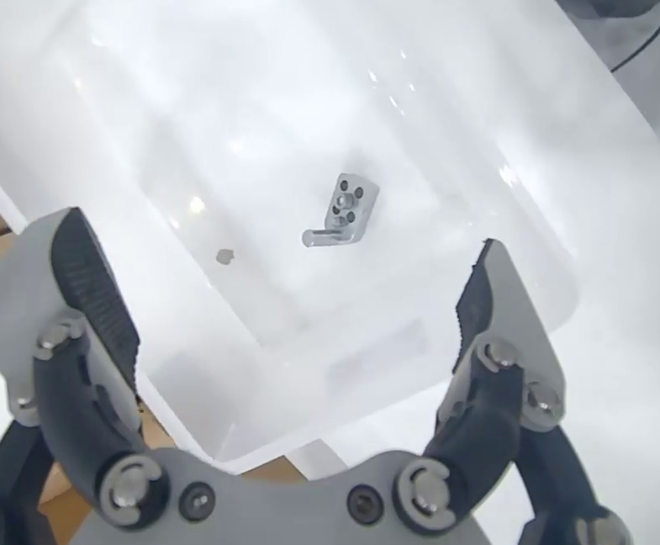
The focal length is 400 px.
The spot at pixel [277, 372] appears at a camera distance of 11.4 inches.
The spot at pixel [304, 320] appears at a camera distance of 10.9 inches.
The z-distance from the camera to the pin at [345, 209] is 9.5 inches.
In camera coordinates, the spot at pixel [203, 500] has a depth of 2.5 inches.
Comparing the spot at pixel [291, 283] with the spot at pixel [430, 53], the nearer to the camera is the spot at pixel [430, 53].
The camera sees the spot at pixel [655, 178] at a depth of 9.3 inches.
